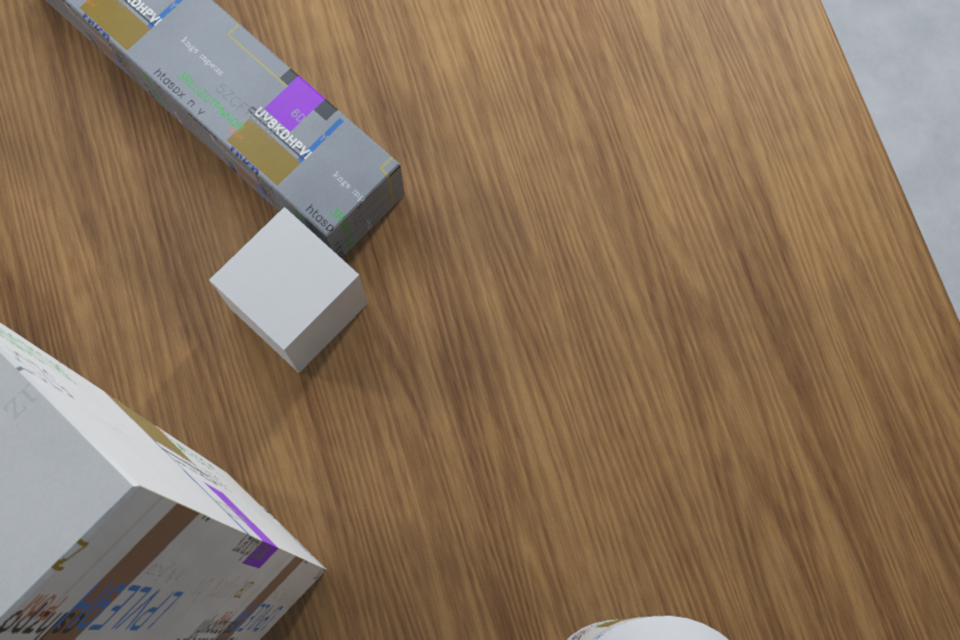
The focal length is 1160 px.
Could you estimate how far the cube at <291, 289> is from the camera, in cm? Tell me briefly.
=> About 47.7 cm.
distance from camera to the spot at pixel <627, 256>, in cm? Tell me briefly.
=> About 52.7 cm from the camera.
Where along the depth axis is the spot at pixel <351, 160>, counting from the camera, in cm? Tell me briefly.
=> It's roughly 49.8 cm from the lens.
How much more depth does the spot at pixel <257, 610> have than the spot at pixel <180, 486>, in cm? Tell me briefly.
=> Around 14.8 cm deeper.
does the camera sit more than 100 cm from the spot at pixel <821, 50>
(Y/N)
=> N
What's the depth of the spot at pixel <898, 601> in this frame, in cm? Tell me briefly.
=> Roughly 48.9 cm from the viewpoint.
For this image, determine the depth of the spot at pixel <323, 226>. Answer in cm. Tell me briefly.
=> It's about 49.0 cm away.
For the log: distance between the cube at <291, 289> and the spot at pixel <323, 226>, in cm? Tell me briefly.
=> That's roughly 3.2 cm.
